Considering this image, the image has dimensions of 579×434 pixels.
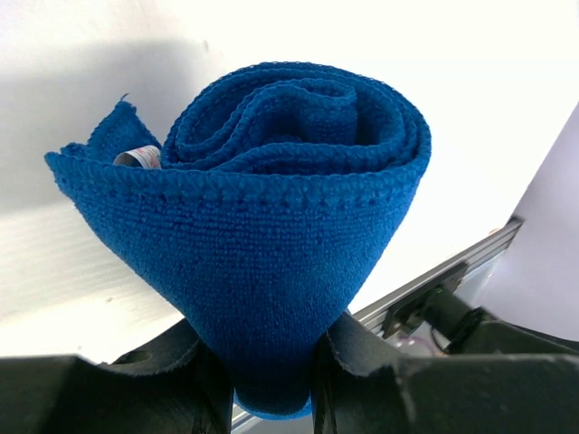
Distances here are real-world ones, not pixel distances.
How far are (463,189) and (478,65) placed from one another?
0.550 feet

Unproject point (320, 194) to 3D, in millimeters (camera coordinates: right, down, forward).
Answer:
(4, -4, 59)

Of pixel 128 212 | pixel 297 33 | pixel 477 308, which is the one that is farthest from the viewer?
pixel 477 308

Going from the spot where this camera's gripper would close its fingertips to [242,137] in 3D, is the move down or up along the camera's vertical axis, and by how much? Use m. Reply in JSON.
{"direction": "up", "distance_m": 0.043}

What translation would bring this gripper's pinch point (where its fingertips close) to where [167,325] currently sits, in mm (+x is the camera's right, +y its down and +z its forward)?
(-79, 48, 92)

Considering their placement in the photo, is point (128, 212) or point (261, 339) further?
point (261, 339)

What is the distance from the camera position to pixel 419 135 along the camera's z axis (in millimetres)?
77

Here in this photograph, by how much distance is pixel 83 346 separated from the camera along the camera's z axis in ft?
0.677

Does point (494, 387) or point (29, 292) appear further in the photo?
point (29, 292)

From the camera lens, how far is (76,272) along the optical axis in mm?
177

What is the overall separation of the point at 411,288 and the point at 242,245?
47.6 centimetres

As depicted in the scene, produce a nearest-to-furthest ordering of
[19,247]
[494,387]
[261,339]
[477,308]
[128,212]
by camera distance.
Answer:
[494,387], [128,212], [261,339], [19,247], [477,308]

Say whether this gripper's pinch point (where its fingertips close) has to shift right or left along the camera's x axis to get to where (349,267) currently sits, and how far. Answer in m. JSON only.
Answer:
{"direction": "right", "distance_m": 0.019}

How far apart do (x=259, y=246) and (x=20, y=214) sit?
13.9 centimetres

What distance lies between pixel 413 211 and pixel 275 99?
0.320 metres

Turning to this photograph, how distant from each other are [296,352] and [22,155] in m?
0.132

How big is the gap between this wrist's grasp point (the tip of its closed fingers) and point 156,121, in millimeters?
90

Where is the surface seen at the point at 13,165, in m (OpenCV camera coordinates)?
(-0.110, -0.021, 0.136)

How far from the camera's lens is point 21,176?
0.140 meters

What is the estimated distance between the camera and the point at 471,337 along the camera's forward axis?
1.575 ft

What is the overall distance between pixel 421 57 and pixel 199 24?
0.541 feet

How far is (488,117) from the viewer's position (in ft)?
1.186

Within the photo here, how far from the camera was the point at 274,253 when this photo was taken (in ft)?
0.212

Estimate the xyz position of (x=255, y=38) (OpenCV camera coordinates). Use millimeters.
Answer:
(-19, -87, 167)

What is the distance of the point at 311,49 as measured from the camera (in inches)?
7.45

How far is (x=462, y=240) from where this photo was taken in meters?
0.533

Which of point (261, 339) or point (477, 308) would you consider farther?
point (477, 308)
